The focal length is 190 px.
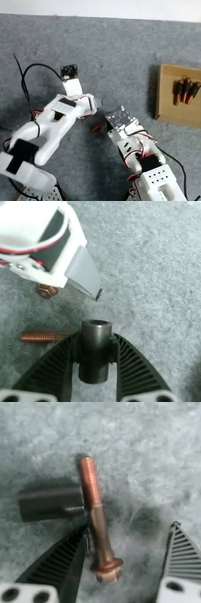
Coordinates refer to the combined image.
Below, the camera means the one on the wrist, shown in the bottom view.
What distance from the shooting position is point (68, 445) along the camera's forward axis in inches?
4.72

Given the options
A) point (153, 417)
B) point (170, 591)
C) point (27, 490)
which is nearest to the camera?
point (170, 591)

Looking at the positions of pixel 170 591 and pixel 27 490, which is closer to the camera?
pixel 170 591

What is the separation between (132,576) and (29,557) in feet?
0.23

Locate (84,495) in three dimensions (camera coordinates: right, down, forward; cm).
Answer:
(-1.0, -0.5, 12.2)

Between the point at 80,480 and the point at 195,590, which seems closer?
the point at 195,590

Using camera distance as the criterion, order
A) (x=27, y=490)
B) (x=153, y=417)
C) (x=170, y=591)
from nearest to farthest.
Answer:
(x=170, y=591) < (x=27, y=490) < (x=153, y=417)

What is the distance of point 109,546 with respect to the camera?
122mm

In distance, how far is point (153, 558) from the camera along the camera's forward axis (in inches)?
5.26

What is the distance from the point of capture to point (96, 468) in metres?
0.12

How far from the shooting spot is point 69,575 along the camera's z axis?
8.7 centimetres

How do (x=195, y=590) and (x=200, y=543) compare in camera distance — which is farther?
(x=200, y=543)

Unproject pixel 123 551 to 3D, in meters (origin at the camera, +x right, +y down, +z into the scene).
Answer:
(0.016, 0.033, 0.130)

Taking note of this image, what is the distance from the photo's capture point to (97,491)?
0.12m

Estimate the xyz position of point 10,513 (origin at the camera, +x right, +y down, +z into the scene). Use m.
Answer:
(-0.055, 0.007, 0.116)

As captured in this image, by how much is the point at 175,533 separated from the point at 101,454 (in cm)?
6.7

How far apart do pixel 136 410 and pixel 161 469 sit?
4.3 centimetres

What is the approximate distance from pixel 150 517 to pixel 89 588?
0.06 m

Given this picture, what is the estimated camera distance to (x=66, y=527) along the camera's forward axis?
0.400ft

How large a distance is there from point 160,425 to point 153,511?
59 millimetres

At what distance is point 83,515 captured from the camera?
11.6cm

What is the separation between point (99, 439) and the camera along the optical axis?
0.12 m

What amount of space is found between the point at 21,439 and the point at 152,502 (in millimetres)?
94
